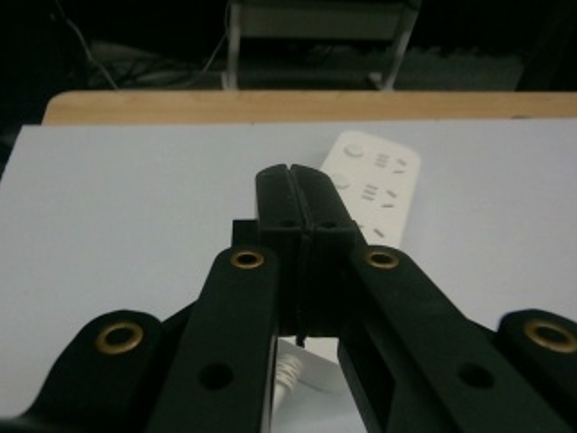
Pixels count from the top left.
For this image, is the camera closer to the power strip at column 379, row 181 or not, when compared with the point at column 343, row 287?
nope
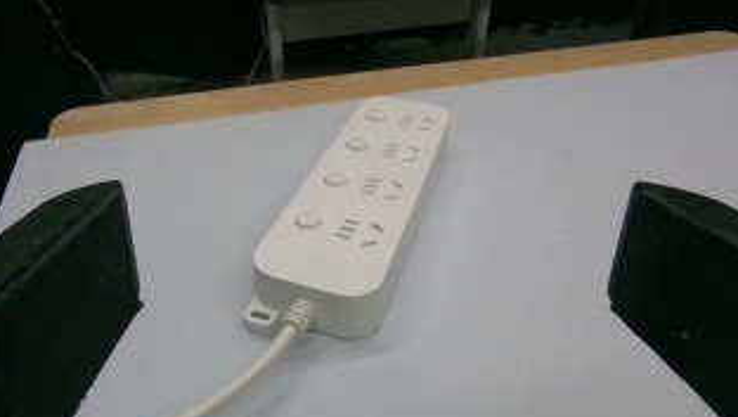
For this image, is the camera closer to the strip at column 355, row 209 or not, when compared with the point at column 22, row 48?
yep
